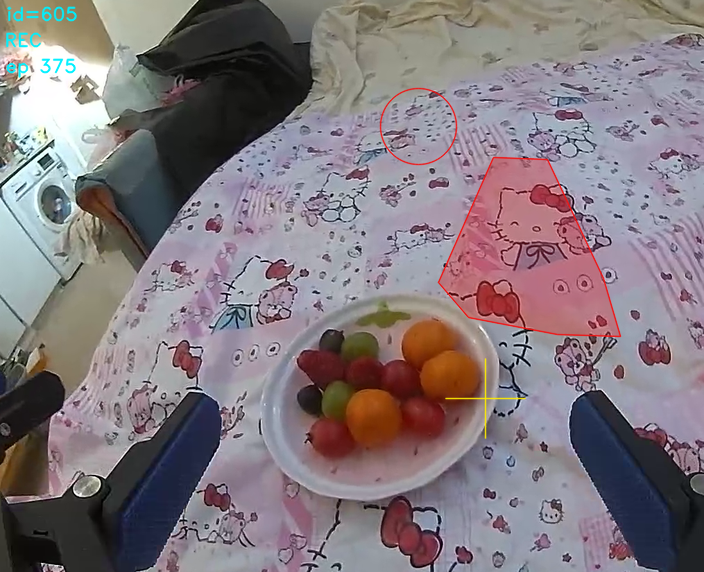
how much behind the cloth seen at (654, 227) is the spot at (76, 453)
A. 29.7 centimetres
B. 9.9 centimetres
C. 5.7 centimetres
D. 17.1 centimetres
C
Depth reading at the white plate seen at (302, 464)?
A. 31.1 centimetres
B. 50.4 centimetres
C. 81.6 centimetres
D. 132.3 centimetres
A
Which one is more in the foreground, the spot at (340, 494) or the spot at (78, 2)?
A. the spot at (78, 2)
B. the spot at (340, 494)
B
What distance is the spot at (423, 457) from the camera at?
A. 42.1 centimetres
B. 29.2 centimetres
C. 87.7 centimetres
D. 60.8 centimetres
B
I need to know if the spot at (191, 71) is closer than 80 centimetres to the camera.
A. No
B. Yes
A
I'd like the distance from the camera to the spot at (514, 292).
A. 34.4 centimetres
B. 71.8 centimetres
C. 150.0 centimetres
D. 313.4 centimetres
A
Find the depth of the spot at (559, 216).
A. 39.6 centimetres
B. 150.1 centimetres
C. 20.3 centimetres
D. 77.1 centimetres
A
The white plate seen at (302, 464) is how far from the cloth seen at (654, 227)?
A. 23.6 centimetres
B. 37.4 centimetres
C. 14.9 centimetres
B
